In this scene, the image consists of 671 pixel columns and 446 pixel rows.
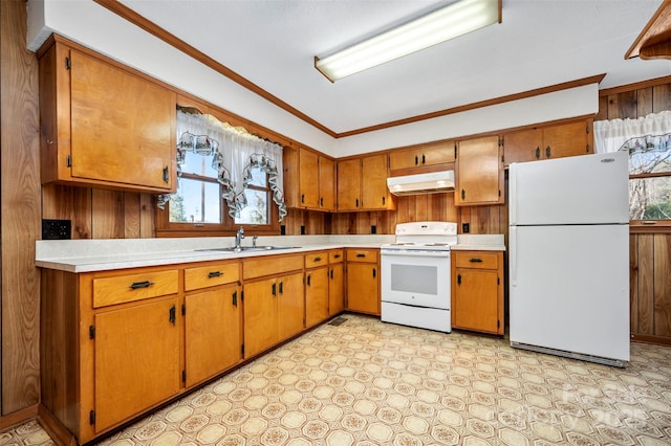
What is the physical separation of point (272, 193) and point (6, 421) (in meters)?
2.69

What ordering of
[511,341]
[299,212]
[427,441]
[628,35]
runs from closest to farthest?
[427,441] → [628,35] → [511,341] → [299,212]

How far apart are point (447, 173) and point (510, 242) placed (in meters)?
1.05

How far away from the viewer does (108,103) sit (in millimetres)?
1836

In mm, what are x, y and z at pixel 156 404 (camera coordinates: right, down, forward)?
(-1090, 1109, 1759)

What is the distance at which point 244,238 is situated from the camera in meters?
3.10

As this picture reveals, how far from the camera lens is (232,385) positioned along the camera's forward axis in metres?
2.10

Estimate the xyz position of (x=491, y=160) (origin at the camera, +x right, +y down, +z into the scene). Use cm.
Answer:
(177, -71, 327)

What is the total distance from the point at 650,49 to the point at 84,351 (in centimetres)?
280

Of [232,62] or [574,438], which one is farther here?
[232,62]

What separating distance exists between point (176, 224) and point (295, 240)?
5.34 feet

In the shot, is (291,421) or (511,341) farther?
(511,341)

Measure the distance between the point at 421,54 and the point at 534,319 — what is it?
8.36 feet

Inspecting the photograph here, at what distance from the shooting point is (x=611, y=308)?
93.6 inches

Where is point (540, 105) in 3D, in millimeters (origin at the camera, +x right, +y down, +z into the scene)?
(2144, -1234, 3018)

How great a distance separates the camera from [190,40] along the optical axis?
2.17 meters

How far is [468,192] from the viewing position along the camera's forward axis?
3.38 meters

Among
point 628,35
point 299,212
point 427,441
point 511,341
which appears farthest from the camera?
point 299,212

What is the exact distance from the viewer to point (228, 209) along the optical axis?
2.95 meters

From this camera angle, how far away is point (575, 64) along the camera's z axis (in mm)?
2533

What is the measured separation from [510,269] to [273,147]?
9.23 feet

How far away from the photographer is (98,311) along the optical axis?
59.6 inches

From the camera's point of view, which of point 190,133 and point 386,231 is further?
point 386,231
